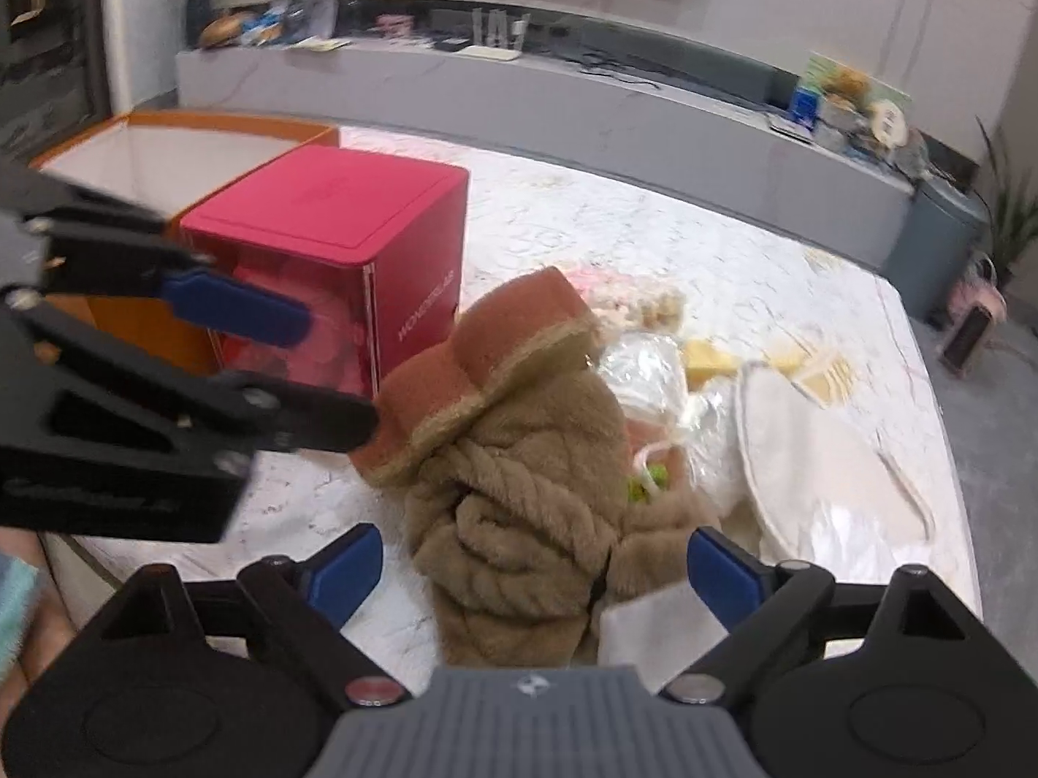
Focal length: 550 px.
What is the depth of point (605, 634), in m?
0.170
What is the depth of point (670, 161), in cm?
155.6
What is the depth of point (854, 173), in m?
1.352
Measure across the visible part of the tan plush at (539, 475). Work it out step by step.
True span ≈ 10.7 cm
Opposite edges: (410, 557), (628, 420)
Apparent span = √((628 - 410)² + (557 - 420)²) = 257 px
